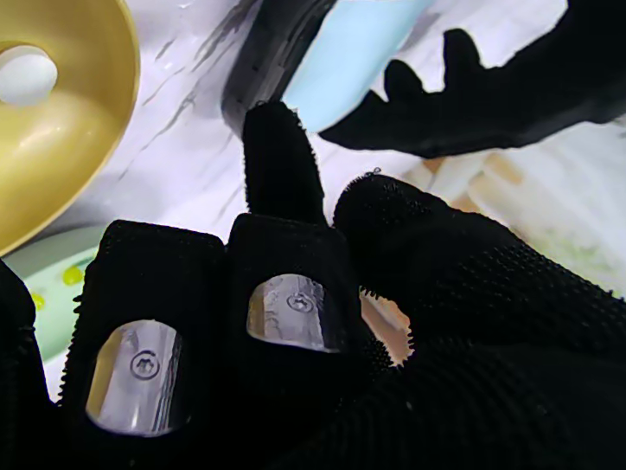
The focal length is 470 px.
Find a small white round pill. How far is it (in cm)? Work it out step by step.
Location: (21, 70)
Opposite edges: (22, 45), (22, 105)
Size in the image = 105 − 45 = 60 px
Real size ≈ 1.4 cm
Distance from the camera = focal length × real size / size in the image = 470 × 1.4 / 60 = 11.0 cm
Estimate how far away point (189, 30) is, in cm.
13.5
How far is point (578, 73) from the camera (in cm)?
16.2
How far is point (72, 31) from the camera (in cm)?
9.9
